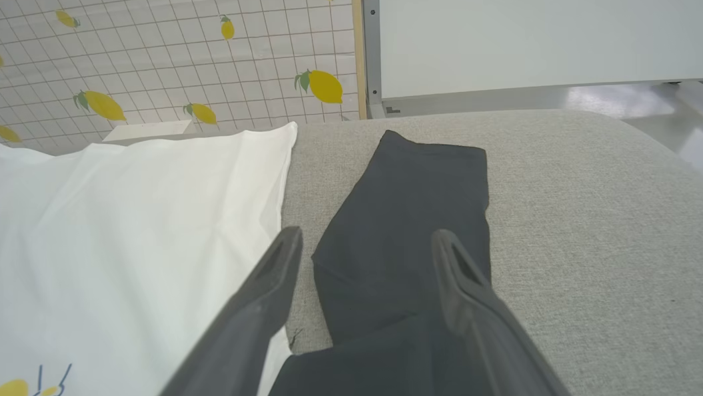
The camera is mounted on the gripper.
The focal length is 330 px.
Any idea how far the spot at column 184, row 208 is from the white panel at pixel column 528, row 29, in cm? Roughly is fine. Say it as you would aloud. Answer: ninety-eight centimetres
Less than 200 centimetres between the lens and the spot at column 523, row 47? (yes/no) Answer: yes
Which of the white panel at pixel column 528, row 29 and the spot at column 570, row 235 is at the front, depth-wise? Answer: the spot at column 570, row 235
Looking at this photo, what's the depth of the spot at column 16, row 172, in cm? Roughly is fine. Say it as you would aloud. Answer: thirty-two centimetres
